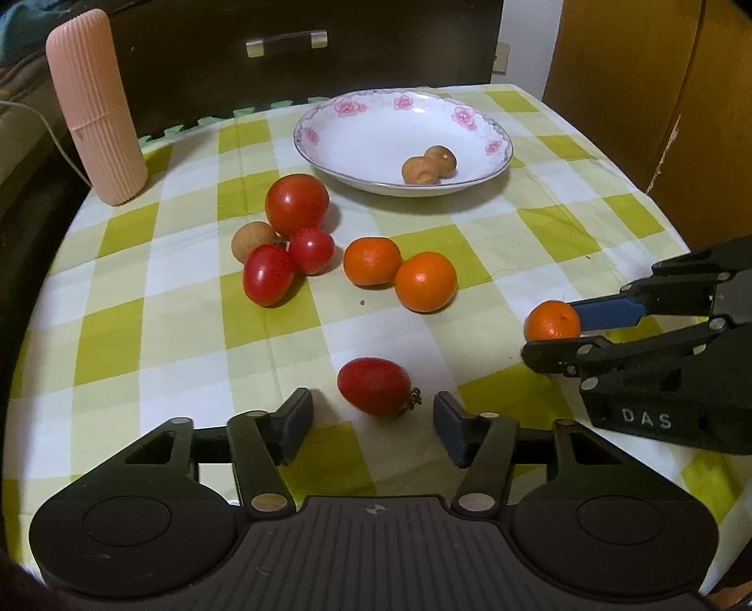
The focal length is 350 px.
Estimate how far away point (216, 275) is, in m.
0.212
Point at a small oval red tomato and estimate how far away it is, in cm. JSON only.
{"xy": [374, 386], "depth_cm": 14.6}
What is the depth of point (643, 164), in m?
0.561
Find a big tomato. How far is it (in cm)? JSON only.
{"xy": [296, 205], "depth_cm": 20.7}
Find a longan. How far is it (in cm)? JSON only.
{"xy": [254, 240], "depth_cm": 20.3}
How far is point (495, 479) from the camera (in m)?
0.069
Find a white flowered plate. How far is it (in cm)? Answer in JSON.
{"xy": [376, 141], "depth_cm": 29.6}
